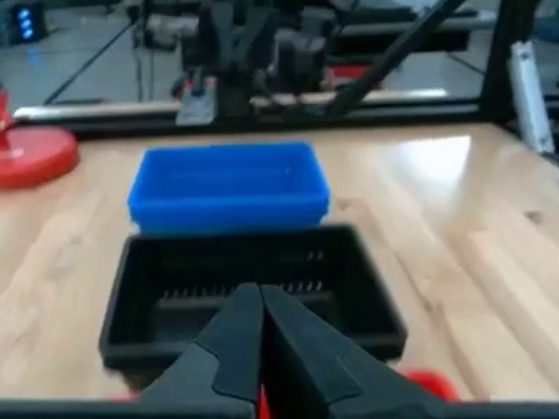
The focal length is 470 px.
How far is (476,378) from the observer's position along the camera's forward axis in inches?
11.91

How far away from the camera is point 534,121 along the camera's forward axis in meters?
0.630

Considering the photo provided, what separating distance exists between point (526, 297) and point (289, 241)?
0.184 m

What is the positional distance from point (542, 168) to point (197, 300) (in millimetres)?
443

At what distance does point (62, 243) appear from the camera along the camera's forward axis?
0.424 meters

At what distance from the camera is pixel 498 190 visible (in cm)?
52.6

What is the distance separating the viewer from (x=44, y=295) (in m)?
0.357

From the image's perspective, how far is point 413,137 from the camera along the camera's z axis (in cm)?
65.9

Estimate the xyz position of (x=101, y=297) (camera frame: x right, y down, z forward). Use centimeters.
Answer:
(-14.2, 7.0, 35.9)

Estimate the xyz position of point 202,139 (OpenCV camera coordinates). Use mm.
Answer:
(-109, -97, 656)

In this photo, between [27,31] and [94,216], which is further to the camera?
[27,31]

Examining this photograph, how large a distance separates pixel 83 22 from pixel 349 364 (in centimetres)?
579.0

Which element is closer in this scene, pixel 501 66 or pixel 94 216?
pixel 94 216

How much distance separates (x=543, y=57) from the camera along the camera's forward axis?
373.5cm

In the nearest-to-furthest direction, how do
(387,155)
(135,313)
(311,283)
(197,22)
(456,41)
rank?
(135,313), (311,283), (197,22), (387,155), (456,41)

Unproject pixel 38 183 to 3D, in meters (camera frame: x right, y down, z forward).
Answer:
(-0.286, -0.032, 0.530)

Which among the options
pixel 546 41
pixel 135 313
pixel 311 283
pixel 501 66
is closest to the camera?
pixel 135 313

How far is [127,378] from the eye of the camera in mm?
242

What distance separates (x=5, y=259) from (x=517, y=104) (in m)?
0.639

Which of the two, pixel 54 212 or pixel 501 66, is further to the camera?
pixel 501 66

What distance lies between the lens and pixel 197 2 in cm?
45.0

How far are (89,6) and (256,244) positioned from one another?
556.1cm

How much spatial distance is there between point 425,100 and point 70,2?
522.4 centimetres
